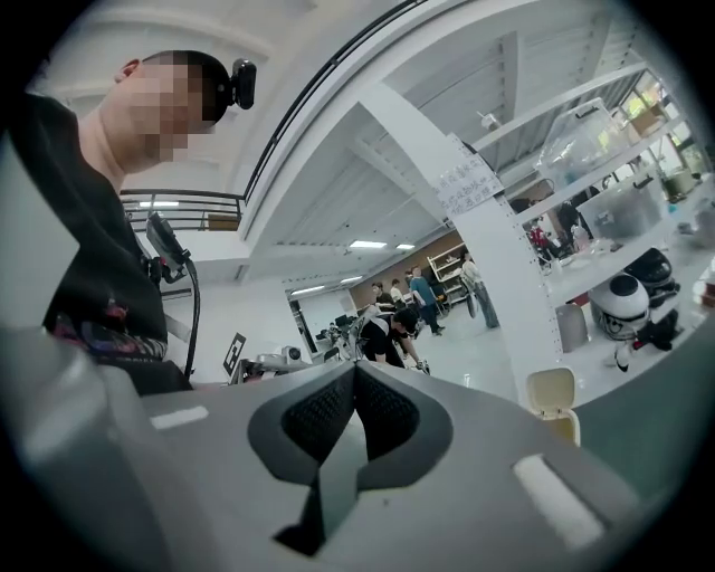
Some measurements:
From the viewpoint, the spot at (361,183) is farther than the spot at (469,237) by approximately one hundred fifty-two centimetres.
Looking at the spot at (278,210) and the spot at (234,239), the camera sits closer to the spot at (278,210).
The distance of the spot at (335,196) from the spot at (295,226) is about seventy-nine centimetres.
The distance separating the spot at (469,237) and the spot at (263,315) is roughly three hundred seventy centimetres.
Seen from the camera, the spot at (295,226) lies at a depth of two hundred forty-eight centimetres.
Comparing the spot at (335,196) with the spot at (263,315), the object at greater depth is the spot at (263,315).
